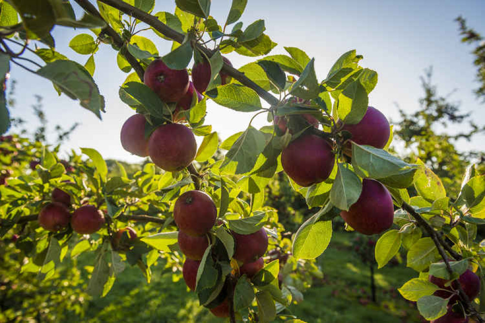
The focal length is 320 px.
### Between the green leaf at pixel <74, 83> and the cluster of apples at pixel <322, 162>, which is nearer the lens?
It looks like the green leaf is nearer.

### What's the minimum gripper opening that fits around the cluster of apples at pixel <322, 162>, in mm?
Maybe 141 millimetres.

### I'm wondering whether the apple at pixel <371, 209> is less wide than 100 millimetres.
Yes.

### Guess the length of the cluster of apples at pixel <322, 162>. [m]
Somewhere around 0.206 metres.

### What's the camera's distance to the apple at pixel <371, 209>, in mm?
Maybe 415 millimetres.

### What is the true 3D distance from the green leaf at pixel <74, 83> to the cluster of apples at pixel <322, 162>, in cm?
Close to 29.4 centimetres.

